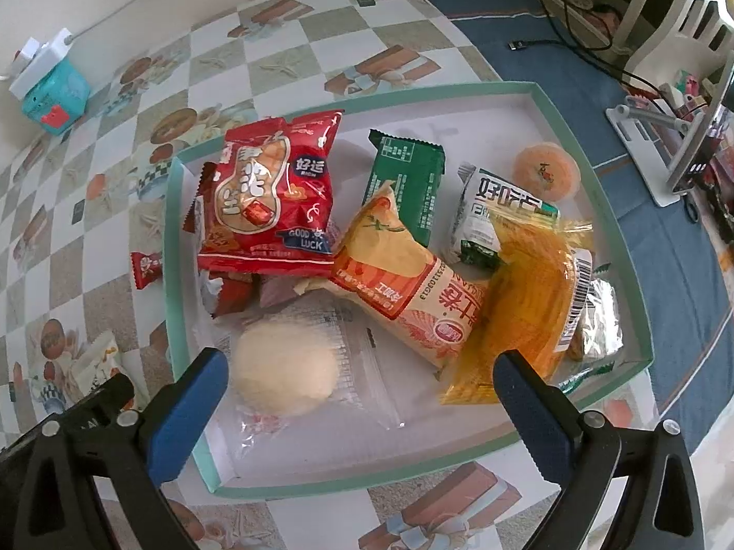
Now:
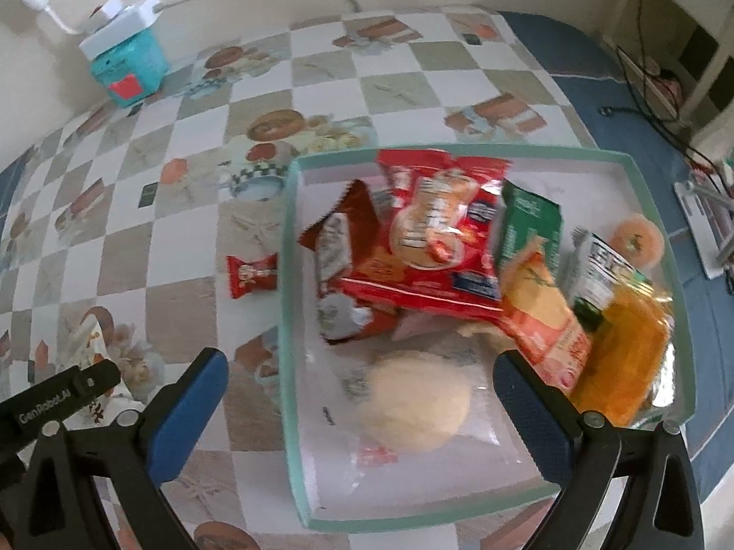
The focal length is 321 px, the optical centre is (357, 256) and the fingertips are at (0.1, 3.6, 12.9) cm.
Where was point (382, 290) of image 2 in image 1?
[227, 259]
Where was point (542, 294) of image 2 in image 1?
[382, 240]
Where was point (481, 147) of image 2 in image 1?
[347, 104]
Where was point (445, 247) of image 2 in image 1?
[266, 208]
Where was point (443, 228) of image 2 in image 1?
[260, 191]
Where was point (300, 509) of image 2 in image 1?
[205, 477]
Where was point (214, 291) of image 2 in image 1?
[130, 286]
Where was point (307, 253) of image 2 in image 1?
[193, 238]
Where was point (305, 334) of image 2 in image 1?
[198, 312]
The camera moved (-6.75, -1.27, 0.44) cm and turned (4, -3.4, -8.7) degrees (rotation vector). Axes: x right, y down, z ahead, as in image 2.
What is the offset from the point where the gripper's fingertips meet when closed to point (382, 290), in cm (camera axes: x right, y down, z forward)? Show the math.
In image 1: (227, 259)
Lens distortion: small
With the camera's turn undone = (227, 259) rotated by (-4, 3.4, 8.7) degrees = (248, 263)
Disparity in x = 248 − 382 = -134 px
Pixels from centre = 248 − 357 = -109 px
Depth = (focal length × move right − pixels from centre × move ahead) / disparity = (321 × (-6.75) − (-109) × 0.44) / (-134) = (-2166.75 − (-47.96)) / (-134) = -2118.79 / (-134) = 15.8 cm
Right of the camera = (x − centre x) × depth / focal length = (382 − 357) × 15.8 / 321 = 1.2 cm
Down from the camera = (y − centre y) × depth / focal length = (290 − 256) × 15.8 / 321 = 1.7 cm
From the fingertips = (right, down, depth) − fingertips = (1.2, 1.7, 15.8) − (0.1, 3.6, 12.9) = (1.1, -1.9, 2.9) cm
Between the fingers? no
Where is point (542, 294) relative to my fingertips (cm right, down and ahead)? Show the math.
In image 1: (382, 240)
Lens distortion: too large to triangulate
Estimated depth ≈ 13.2 cm
Right of the camera ≈ 8.7 cm
Down from the camera ≈ 1.8 cm
From the fingertips = (right, down, depth) − fingertips = (8.7, 1.8, 13.2) − (0.1, 3.6, 12.9) = (8.6, -1.8, 0.3) cm
Between the fingers? no
